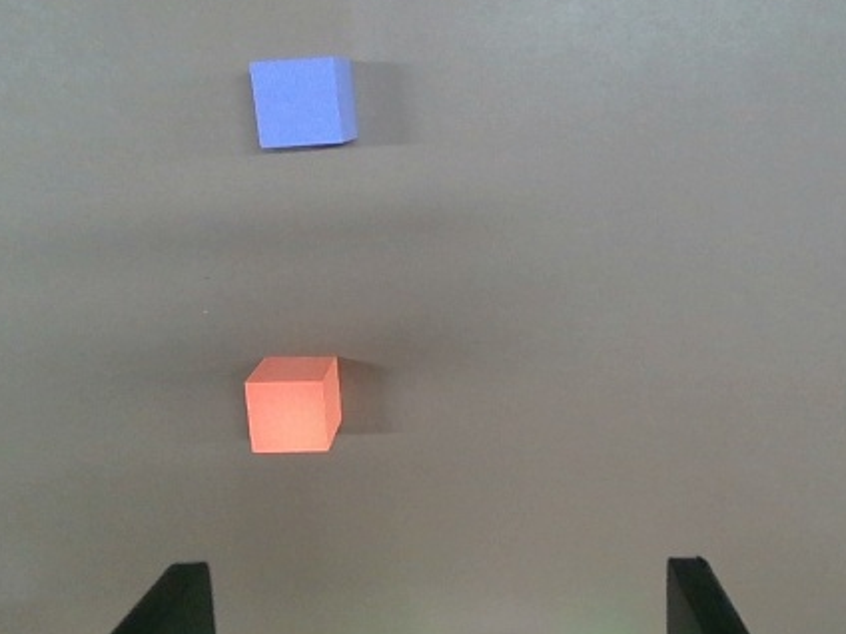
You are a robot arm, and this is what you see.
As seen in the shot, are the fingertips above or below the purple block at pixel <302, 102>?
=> Below
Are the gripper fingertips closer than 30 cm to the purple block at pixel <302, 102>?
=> No
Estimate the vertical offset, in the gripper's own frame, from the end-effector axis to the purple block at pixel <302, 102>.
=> 14.8 cm up
